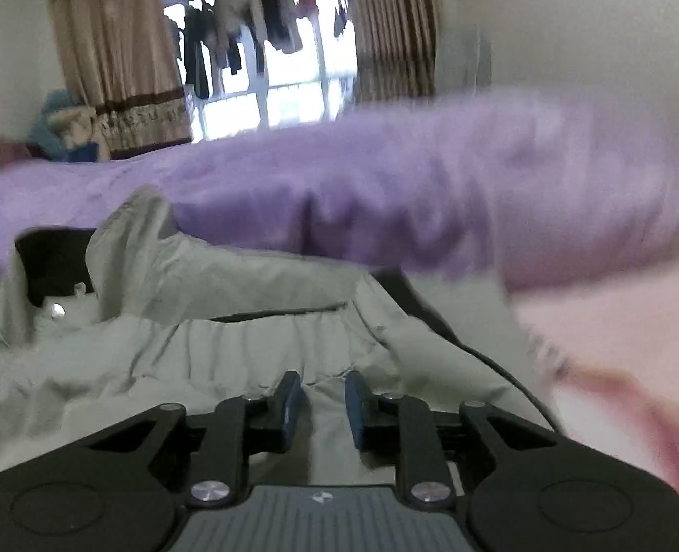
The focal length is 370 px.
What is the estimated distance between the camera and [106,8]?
1.527m

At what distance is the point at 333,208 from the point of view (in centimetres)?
26.1

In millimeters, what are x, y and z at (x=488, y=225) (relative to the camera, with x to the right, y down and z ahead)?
(103, -35, 246)

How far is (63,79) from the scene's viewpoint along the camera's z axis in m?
1.801

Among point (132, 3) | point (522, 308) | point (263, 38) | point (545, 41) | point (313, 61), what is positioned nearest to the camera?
point (522, 308)

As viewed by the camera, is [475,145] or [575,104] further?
[575,104]

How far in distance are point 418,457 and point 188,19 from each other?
3.239 metres

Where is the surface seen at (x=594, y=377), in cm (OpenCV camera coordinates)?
(13.6, 5.1, 16.1)

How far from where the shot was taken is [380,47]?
197.1cm

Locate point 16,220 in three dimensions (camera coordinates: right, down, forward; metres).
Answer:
(-0.537, -0.102, 0.452)

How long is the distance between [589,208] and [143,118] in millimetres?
2223

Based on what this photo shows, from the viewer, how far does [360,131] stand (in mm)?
427

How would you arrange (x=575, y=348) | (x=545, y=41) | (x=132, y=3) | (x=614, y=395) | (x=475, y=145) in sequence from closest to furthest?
(x=614, y=395) → (x=575, y=348) → (x=475, y=145) → (x=545, y=41) → (x=132, y=3)

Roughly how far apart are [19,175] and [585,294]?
1693 mm

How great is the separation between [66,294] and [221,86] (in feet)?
11.123

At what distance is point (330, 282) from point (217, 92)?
346.9 centimetres

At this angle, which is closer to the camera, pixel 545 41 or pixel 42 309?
pixel 42 309

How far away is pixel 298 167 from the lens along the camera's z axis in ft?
1.121

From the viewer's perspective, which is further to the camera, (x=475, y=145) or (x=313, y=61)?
(x=313, y=61)

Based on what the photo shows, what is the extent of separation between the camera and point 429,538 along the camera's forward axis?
44mm

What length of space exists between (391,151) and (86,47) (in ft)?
7.977

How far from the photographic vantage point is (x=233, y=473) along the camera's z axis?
0.059 meters

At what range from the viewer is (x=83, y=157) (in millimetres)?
1700
